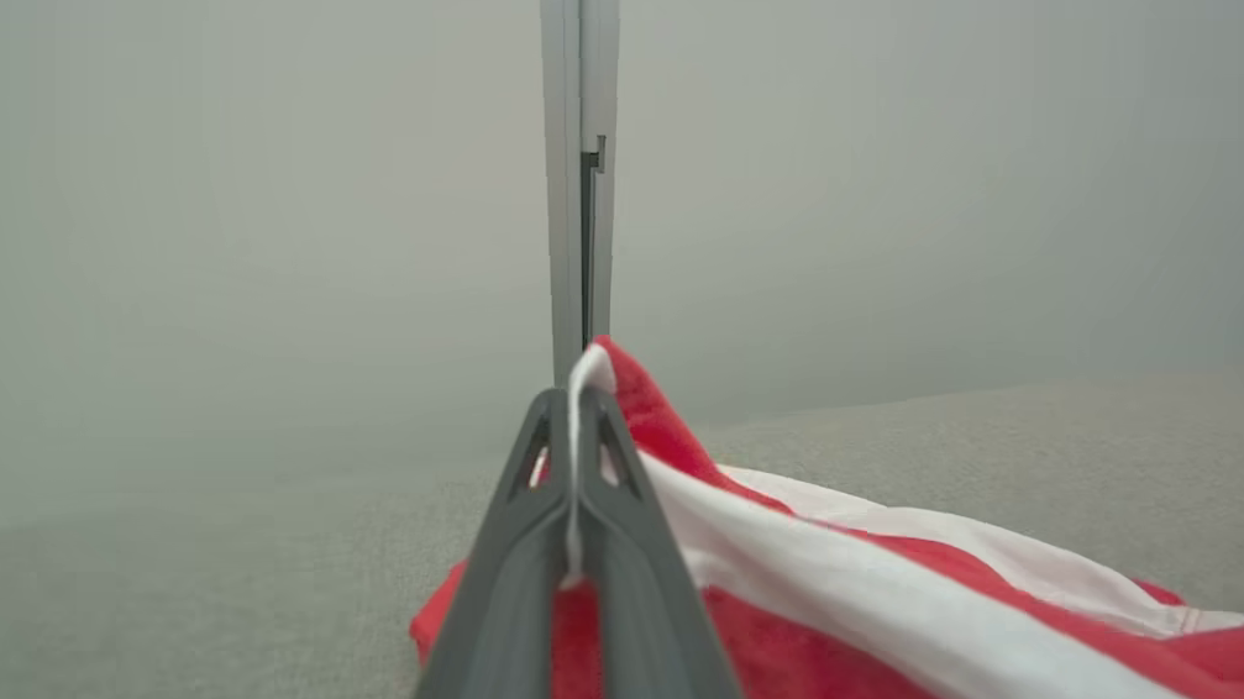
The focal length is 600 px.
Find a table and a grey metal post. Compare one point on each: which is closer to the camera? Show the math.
Table: at (108, 679), depth ≈ 22.1 cm
Grey metal post: at (579, 126), depth ≈ 53.9 cm
Compare the depths: 22.1 < 53.9
Closer to the camera: table
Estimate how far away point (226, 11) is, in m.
0.43
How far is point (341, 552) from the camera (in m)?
0.28
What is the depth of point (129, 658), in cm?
23.0
